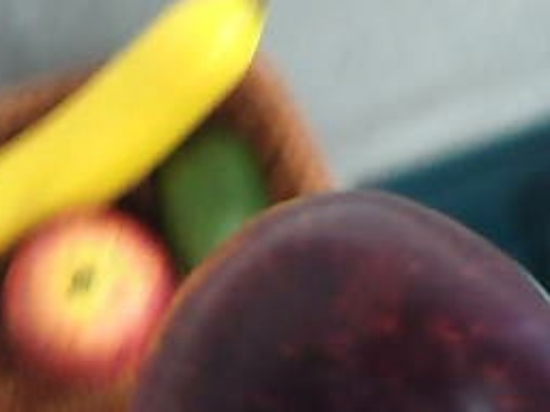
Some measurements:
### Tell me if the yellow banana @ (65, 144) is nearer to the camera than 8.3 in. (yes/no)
no

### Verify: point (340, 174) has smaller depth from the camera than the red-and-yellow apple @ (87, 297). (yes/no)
no

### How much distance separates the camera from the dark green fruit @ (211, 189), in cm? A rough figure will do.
42 cm

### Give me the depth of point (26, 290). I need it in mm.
392 mm

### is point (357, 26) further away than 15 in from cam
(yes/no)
yes

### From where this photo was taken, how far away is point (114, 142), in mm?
410 mm

